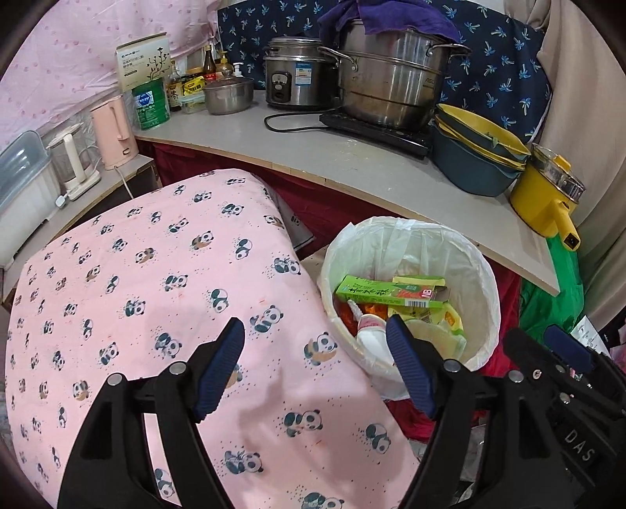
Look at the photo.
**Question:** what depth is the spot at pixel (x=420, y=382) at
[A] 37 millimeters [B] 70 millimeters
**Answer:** B

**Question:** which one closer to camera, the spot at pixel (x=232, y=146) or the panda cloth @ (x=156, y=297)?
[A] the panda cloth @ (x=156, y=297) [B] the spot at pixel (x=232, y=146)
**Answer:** A

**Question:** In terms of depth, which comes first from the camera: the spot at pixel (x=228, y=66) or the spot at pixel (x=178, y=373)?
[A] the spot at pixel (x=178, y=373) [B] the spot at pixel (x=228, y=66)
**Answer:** A

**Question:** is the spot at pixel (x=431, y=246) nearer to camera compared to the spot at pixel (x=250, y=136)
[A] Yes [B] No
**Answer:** A

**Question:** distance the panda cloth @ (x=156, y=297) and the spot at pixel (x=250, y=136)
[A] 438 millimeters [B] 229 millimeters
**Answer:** A

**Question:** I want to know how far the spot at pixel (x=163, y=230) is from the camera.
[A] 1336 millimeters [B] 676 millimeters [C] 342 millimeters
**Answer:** C

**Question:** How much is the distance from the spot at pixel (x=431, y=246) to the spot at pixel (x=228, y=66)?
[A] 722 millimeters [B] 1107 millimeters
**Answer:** B

